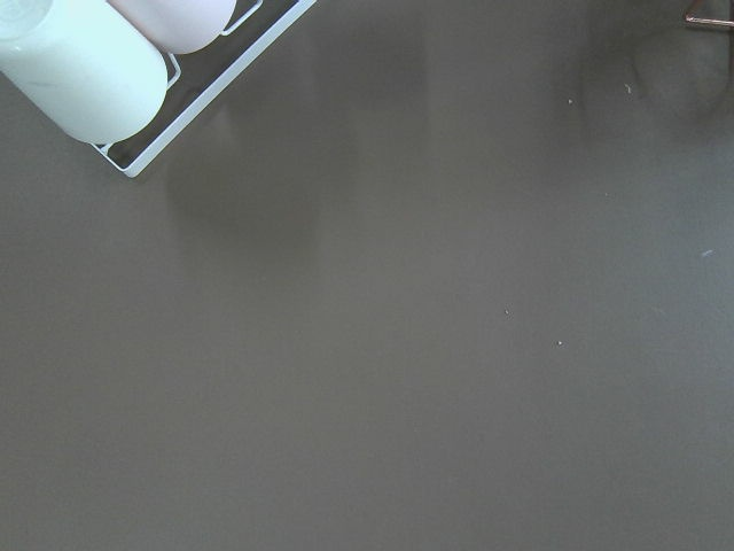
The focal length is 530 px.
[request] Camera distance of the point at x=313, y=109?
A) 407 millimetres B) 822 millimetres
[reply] A
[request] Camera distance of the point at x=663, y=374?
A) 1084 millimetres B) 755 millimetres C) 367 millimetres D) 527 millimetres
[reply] C
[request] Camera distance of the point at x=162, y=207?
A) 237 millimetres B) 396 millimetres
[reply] B
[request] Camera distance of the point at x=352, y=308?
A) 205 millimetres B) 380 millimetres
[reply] B
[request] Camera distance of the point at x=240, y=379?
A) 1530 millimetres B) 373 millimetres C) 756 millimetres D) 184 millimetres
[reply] B
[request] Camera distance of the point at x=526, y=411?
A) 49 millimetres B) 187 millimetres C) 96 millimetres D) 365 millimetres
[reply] D
